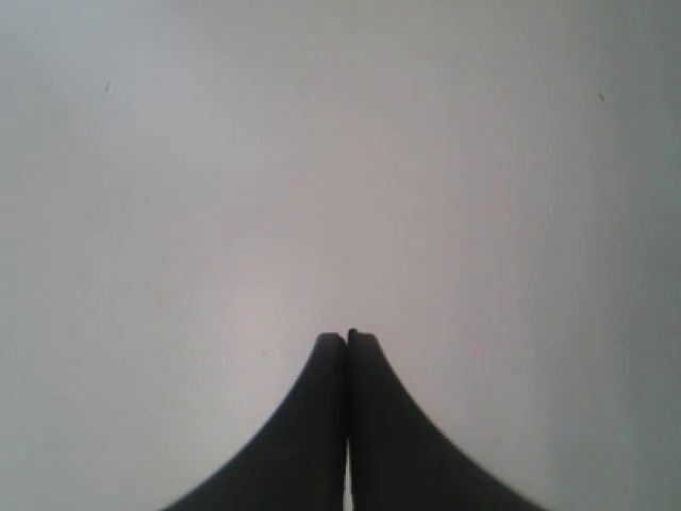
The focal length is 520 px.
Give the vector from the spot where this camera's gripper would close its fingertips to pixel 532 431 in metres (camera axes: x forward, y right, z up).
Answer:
(0.187, 0.111, -0.084)

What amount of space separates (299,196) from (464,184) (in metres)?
0.117

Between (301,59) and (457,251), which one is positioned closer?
(457,251)

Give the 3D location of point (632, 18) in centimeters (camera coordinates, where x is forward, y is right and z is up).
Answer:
(38.5, 21.4, 15.5)

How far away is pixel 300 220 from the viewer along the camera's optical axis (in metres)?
0.373

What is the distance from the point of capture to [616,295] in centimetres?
32.4

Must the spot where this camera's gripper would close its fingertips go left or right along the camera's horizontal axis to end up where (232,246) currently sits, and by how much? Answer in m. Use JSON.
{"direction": "left", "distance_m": 0.078}

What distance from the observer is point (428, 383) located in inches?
12.74

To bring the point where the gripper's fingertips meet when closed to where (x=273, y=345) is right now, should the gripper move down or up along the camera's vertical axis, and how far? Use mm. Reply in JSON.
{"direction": "down", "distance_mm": 43}

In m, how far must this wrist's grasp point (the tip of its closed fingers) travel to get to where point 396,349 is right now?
0.221

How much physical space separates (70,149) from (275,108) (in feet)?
0.558

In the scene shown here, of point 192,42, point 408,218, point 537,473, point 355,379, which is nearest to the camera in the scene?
point 355,379

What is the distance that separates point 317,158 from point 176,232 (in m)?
0.118

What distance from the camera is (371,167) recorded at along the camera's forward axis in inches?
14.89

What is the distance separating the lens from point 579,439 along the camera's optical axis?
0.301m

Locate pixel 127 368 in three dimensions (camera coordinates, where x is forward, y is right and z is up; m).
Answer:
(0.357, -0.143, -0.093)

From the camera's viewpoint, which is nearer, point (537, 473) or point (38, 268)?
point (537, 473)

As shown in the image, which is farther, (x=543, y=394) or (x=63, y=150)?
(x=63, y=150)

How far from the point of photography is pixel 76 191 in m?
0.412

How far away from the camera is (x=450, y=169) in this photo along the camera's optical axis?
36.8 cm

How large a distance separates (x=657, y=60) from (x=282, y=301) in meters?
0.311

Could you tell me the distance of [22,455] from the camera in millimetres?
349

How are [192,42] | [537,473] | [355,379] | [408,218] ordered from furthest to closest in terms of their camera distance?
1. [192,42]
2. [408,218]
3. [537,473]
4. [355,379]

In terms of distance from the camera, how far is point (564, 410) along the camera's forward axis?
30.7cm

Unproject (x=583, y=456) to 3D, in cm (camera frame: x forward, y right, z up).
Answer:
(29.8, 13.8, -12.6)

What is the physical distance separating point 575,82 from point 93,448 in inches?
16.17
